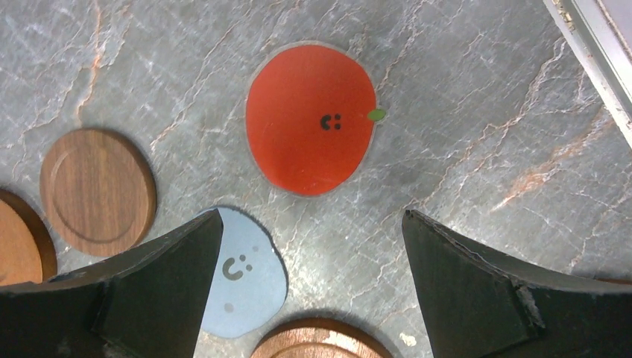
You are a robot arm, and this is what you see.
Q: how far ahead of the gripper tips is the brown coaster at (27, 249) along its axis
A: The brown coaster at (27, 249) is 0.026 metres ahead.
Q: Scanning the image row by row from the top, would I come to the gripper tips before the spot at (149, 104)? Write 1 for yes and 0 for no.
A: 0.
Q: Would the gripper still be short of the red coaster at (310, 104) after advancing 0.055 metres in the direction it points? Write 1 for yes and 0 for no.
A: 1
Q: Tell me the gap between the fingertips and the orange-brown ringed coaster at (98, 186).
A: Distance is 0.161 metres.
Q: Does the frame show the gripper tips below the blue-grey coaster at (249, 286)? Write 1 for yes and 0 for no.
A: 0.
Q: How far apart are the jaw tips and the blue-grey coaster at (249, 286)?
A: My estimate: 0.089 metres.
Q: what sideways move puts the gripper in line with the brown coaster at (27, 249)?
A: My estimate is 0.208 metres left.
